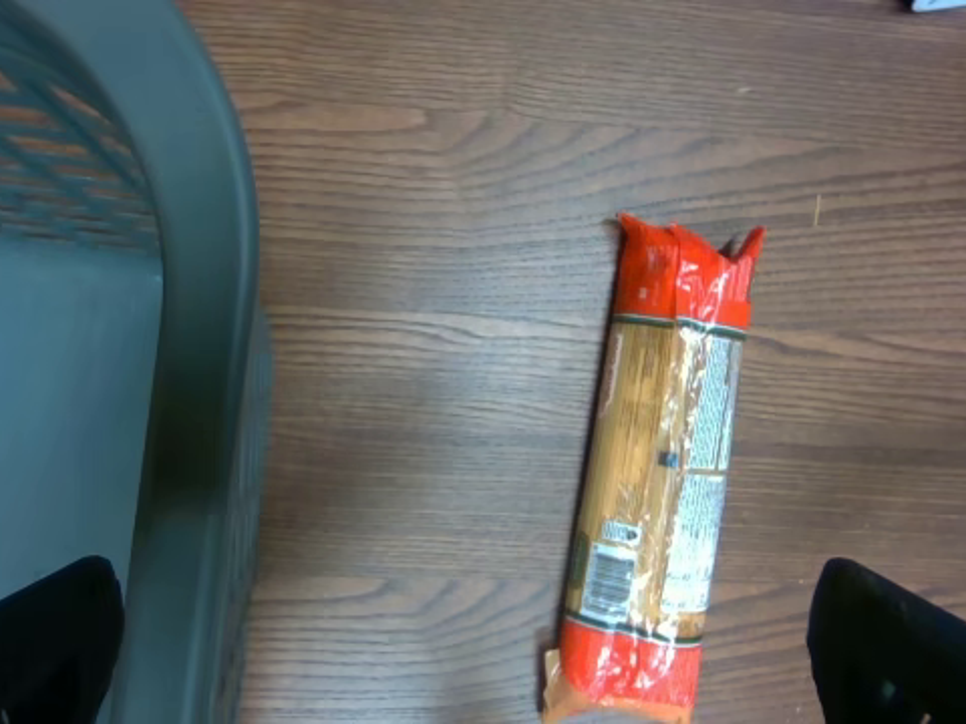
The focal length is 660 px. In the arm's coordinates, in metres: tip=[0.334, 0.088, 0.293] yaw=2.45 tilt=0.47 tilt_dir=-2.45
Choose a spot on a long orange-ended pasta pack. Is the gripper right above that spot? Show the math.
Long orange-ended pasta pack: at (624, 662)
Spot straight below the gripper: (406, 421)
Gap right in the picture: about 0.127 m
Gap up in the picture: about -0.138 m
Picture right, in the arm's axes = (cos(yaw), sin(yaw)) = (cos(2.45), sin(2.45)) = (-0.770, 0.638)
Picture up, in the arm's axes = (-sin(yaw), cos(yaw)) = (-0.638, -0.770)
Move = gap right * picture right + gap up * picture up = 0.127 * (-0.770, 0.638) + (-0.138) * (-0.638, -0.770) = (-0.010, 0.187) m
Target = tip + move = (0.334, 0.088) + (-0.010, 0.187) = (0.324, 0.275) m
Length of the move = sqrt((-0.010)^2 + 0.187^2) = 0.187 m
Lined up (within 0.02 m)? 0.187 >= 0.02, so no
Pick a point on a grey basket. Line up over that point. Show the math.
Grey basket: at (39, 334)
Spot straight below the gripper: (406, 421)
Gap right in the picture: about -0.206 m
Gap up in the picture: about 0.048 m
Picture right, in the arm's axes = (cos(yaw), sin(yaw)) = (cos(2.45), sin(2.45)) = (-0.770, 0.638)
Picture up, in the arm's axes = (-sin(yaw), cos(yaw)) = (-0.638, -0.770)
Move = gap right * picture right + gap up * picture up = -0.206 * (-0.770, 0.638) + 0.048 * (-0.638, -0.770) = (0.128, -0.168) m
Target = tip + move = (0.334, 0.088) + (0.128, -0.168) = (0.462, -0.080) m
Length of the move = sqrt(0.128^2 + (-0.168)^2) = 0.211 m
Lined up before moving (within 0.02 m)? 0.211 >= 0.02, so no
